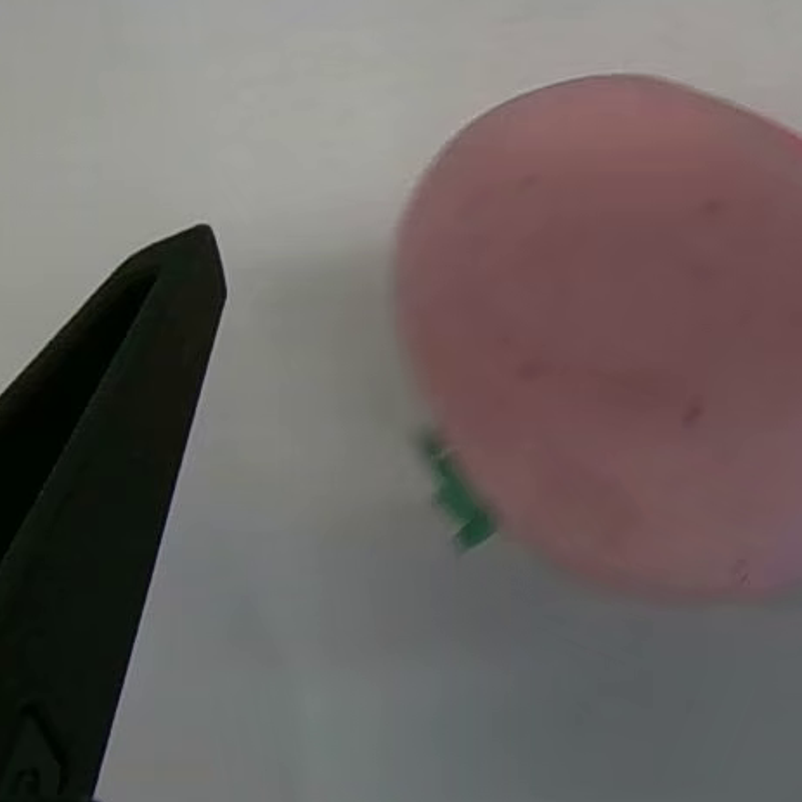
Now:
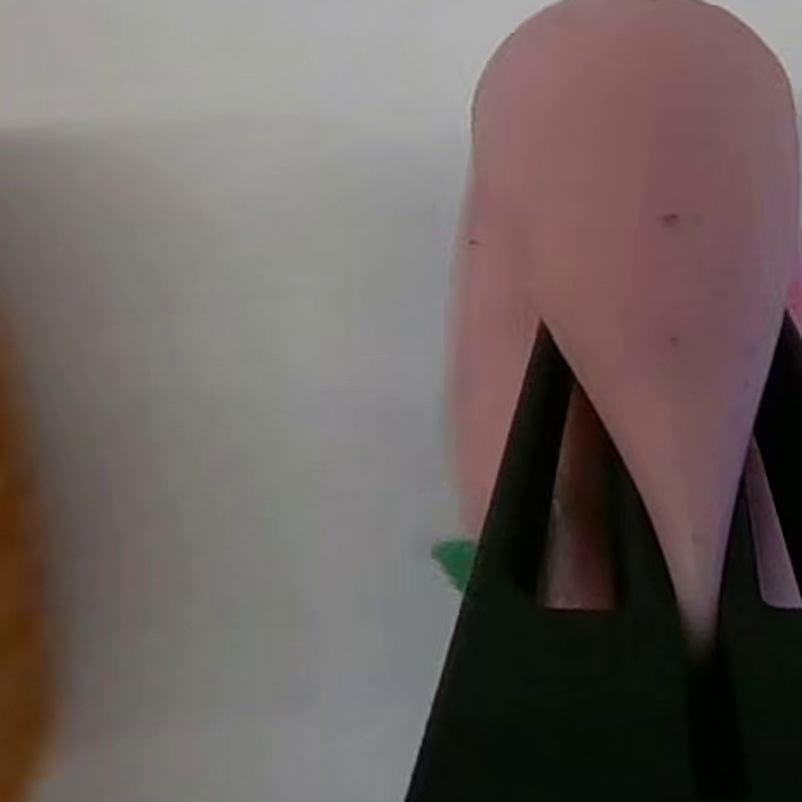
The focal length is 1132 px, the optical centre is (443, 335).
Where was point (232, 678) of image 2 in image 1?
out of view
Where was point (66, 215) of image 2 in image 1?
out of view
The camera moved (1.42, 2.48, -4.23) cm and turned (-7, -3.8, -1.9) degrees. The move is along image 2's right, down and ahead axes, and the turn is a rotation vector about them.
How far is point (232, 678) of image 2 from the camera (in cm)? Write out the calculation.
In image 1: out of view, so can't triangulate
Estimated depth ≈ 22.8 cm
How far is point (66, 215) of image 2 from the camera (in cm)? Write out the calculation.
In image 1: out of view, so can't triangulate
Estimated depth ≈ 22.0 cm
